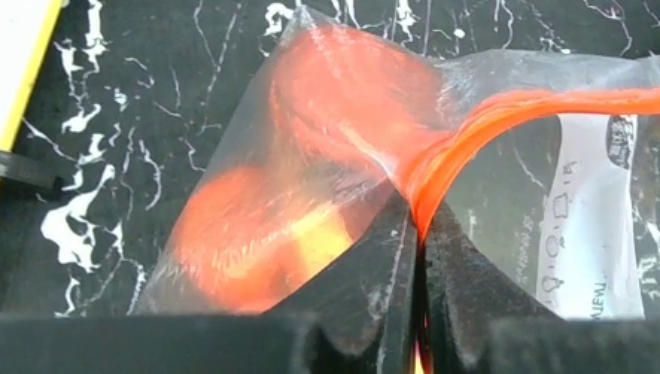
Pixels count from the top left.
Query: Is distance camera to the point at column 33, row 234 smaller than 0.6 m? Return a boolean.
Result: True
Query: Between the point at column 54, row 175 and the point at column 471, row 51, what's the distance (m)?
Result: About 0.253 m
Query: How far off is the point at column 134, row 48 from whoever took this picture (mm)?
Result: About 399 mm
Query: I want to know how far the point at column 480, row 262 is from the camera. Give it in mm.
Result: About 101 mm
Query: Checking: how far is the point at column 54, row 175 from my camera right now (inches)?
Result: About 13.9 in
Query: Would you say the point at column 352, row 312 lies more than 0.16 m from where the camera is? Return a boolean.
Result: False
